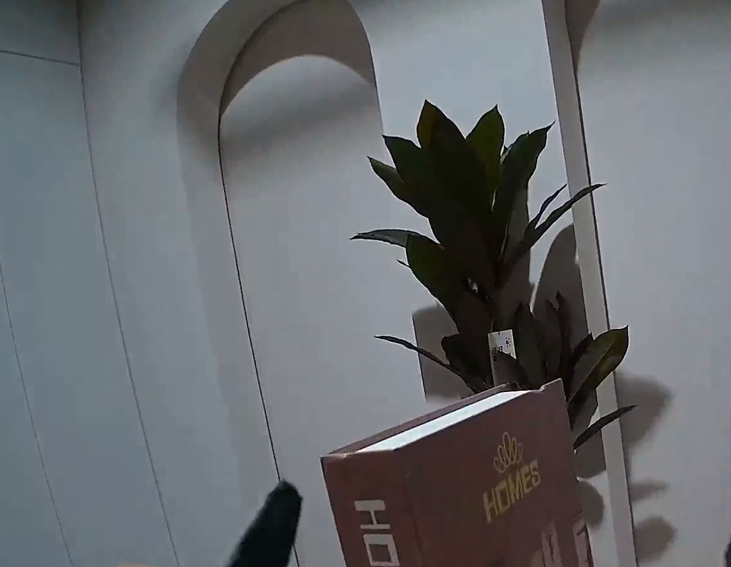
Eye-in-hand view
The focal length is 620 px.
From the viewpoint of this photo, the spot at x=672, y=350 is 1.50m away.
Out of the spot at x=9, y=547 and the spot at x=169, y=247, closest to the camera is the spot at x=9, y=547.
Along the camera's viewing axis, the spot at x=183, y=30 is 2.20m out.
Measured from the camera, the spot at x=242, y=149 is 2.33m away.
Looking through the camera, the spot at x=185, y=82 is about 2.23m away.
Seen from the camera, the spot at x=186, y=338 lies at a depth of 2.24m.
